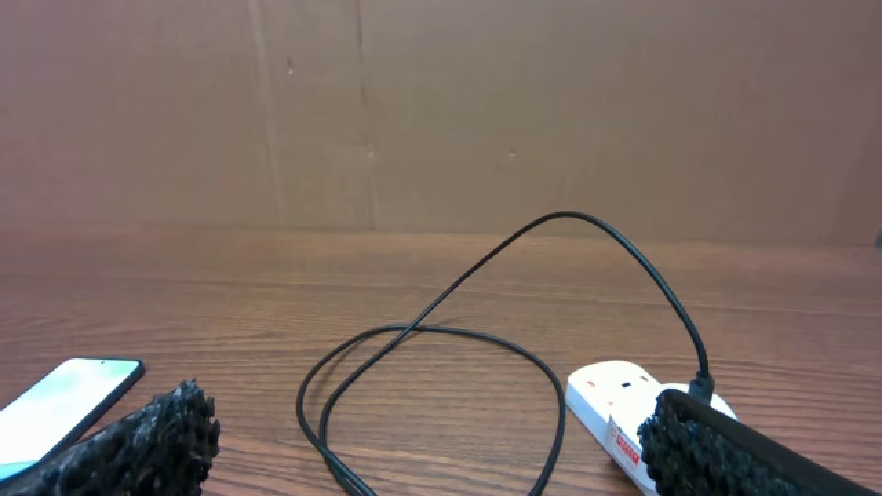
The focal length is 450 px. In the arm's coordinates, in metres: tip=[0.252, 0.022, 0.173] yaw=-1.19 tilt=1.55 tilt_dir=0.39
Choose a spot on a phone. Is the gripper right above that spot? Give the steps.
Phone: pixel (50, 415)
Spot straight below the gripper: below the image
Gap right in the image ≈ -0.294 m
Gap up in the image ≈ 0.169 m
Image right, in the arm's axes = (cos(yaw), sin(yaw)) = (cos(-1.19), sin(-1.19)) = (0.372, -0.928)
Image up, in the arm's axes = (-sin(yaw), cos(yaw)) = (0.928, 0.372)
Move = gap right × image right + gap up × image up = -0.294 × (0.372, -0.928) + 0.169 × (0.928, 0.372) = (0.047, 0.336) m
Goal = tip + move = (0.252, 0.022) + (0.047, 0.336) = (0.299, 0.358) m
Distance to move = √(0.047² + 0.336²) = 0.339 m
Lined up (within 0.02 m)? 0.339 ≥ 0.02, so no
